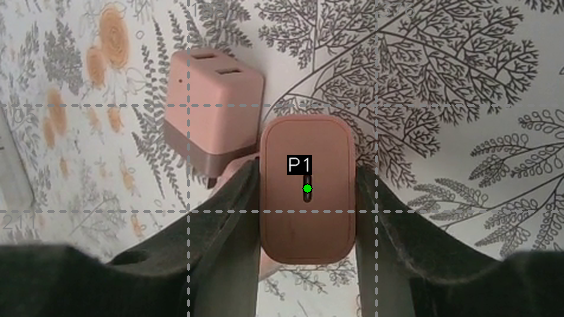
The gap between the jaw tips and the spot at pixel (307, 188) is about 0.016m.
